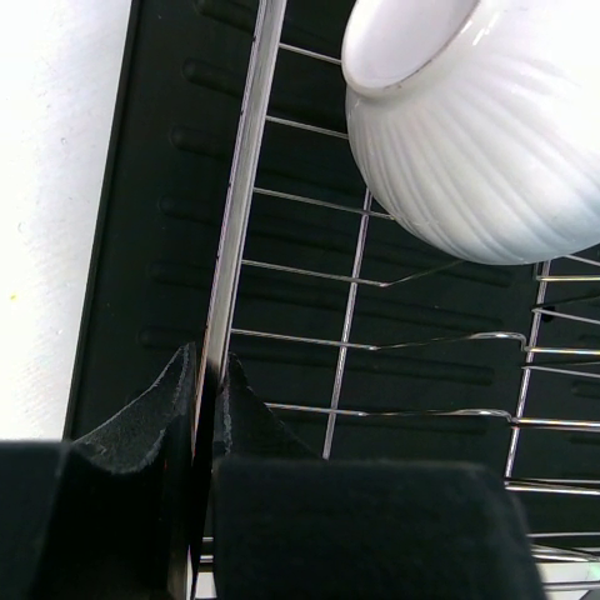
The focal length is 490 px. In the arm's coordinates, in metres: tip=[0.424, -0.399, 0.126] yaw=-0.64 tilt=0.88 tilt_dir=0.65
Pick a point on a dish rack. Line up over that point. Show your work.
Dish rack: at (571, 293)
Where the gripper would land: (168, 336)
Gap right in the picture ≈ 0.245 m
Gap up in the picture ≈ 0.019 m
Picture right, in the arm's axes = (cos(yaw), sin(yaw)) = (cos(-0.64), sin(-0.64)) = (0.802, -0.597)
Picture up, in the arm's axes = (-sin(yaw), cos(yaw)) = (0.597, 0.802)
Move = gap right × picture right + gap up × picture up = 0.245 × (0.802, -0.597) + 0.019 × (0.597, 0.802) = (0.208, -0.131) m
New position = tip + move = (0.424, -0.399) + (0.208, -0.131) = (0.632, -0.530) m
Distance to move = √(0.208² + (-0.131)²) = 0.246 m
Lined up already (within 0.02 m)? 0.246 ≥ 0.02, so no
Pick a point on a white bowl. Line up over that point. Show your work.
White bowl: at (490, 105)
Where the gripper would land: (168, 336)
Gap right in the picture ≈ 0.071 m
Gap up in the picture ≈ 0.074 m
Picture right, in the arm's axes = (cos(yaw), sin(yaw)) = (cos(-0.64), sin(-0.64)) = (0.802, -0.597)
Picture up, in the arm's axes = (-sin(yaw), cos(yaw)) = (0.597, 0.802)
Move = gap right × picture right + gap up × picture up = 0.071 × (0.802, -0.597) + 0.074 × (0.597, 0.802) = (0.101, 0.017) m
New position = tip + move = (0.424, -0.399) + (0.101, 0.017) = (0.525, -0.382) m
Distance to move = √(0.101² + 0.017²) = 0.102 m
Lined up already (within 0.02 m)? 0.102 ≥ 0.02, so no
